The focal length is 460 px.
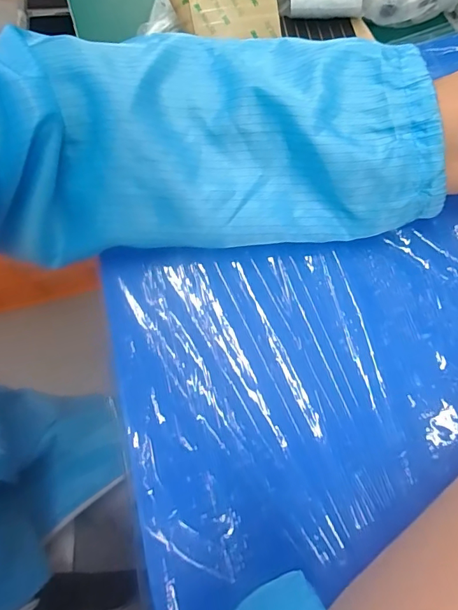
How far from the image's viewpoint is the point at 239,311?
11.23 inches

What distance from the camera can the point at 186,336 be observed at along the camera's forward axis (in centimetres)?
28.5

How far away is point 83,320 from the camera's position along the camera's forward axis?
106.2 cm

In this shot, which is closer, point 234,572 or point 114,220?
point 234,572

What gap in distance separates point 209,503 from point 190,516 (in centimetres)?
1.1

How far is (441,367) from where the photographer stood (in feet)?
0.879

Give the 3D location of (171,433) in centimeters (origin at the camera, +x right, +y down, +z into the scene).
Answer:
(-2.9, 6.4, 27.3)

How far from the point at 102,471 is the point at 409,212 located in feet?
1.142

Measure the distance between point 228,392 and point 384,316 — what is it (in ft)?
0.339

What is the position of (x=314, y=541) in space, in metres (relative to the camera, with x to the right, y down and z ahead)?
(0.045, 0.110, 0.249)

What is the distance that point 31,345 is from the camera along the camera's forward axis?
105.4cm

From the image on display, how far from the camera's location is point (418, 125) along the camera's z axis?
0.241 metres

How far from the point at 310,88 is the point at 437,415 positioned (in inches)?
7.93

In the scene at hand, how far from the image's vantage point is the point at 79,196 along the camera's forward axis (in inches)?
11.07

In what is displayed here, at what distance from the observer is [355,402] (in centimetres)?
26.7

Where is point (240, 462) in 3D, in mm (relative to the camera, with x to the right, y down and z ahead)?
(9, 78, 267)

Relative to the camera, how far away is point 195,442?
0.889 feet

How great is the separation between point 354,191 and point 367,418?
128 millimetres

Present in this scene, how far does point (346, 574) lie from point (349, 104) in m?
0.245

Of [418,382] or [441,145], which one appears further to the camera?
[418,382]
